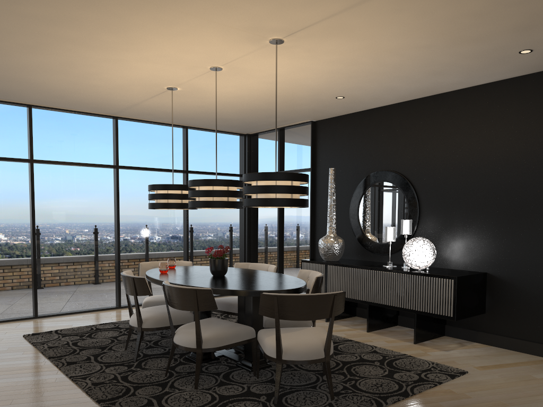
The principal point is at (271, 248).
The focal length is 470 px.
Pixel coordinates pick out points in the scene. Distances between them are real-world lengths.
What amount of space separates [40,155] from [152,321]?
127 inches

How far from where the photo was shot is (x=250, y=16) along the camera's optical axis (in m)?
3.26

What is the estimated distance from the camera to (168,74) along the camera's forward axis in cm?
462

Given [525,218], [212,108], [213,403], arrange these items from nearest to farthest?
[213,403]
[525,218]
[212,108]

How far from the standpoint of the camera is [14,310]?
19.6 feet

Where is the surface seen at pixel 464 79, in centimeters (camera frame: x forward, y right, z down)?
(473, 195, -171)

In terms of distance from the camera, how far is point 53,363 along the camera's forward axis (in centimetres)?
425

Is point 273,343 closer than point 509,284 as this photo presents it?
Yes

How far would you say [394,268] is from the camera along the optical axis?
5.22 m

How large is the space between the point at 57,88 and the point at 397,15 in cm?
374

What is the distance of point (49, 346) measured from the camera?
4.72m

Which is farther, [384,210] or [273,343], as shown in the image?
[384,210]

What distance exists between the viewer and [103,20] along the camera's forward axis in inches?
132

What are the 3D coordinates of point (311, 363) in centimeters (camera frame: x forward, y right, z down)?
(335, 28, 82)

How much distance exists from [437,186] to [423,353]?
75.5 inches

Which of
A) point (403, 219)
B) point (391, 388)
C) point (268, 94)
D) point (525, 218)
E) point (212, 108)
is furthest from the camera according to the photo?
point (212, 108)

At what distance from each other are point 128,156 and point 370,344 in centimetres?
431

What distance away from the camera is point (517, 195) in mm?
4654

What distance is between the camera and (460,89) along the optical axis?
5.08 m

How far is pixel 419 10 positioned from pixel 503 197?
2.37m

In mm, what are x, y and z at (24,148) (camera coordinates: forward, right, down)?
(5928, -3133, -1270)

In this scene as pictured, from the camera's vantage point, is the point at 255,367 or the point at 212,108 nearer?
the point at 255,367

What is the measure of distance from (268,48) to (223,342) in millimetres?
2437
